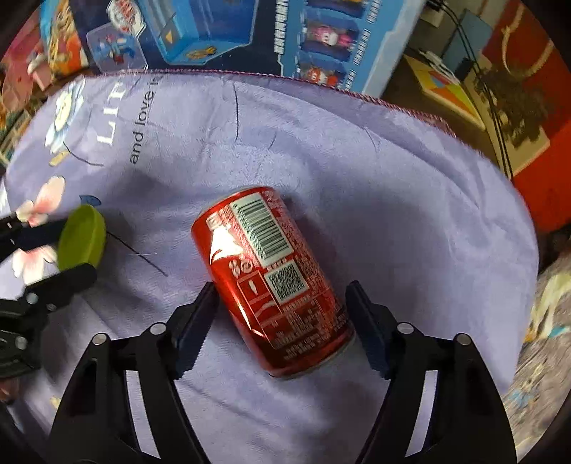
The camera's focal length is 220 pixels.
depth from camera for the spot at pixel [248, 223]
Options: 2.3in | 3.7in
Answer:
3.7in
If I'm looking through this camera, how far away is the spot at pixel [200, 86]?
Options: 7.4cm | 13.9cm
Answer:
13.9cm
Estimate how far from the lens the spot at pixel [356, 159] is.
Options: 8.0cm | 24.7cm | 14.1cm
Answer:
14.1cm
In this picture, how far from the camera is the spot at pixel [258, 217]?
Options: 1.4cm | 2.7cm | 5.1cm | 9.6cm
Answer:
9.6cm
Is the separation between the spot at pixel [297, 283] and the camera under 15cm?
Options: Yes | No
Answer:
Yes
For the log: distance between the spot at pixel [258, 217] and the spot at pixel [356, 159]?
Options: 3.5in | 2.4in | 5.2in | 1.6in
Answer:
3.5in
